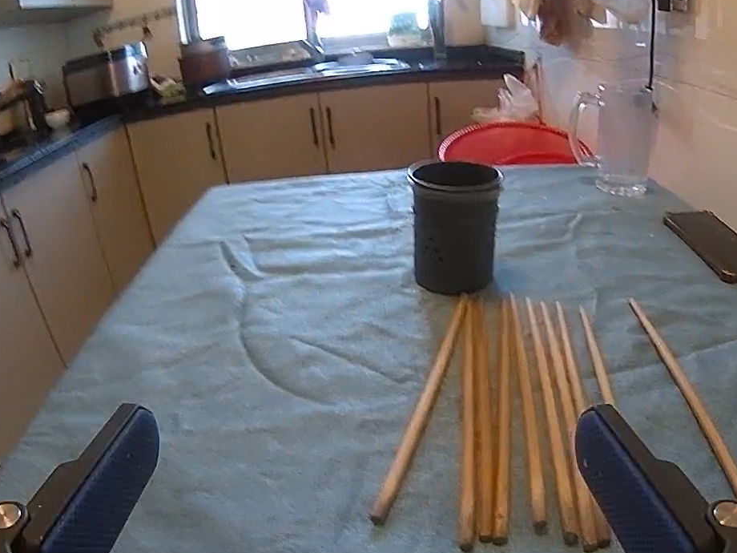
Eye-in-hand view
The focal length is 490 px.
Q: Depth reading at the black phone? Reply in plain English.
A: Approximately 483 millimetres.
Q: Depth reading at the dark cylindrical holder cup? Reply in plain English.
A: Approximately 388 millimetres.
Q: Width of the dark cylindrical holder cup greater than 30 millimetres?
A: yes
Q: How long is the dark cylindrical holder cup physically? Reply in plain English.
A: It's 123 millimetres long.
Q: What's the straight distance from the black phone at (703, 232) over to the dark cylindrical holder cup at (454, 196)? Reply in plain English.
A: Looks like 339 millimetres.
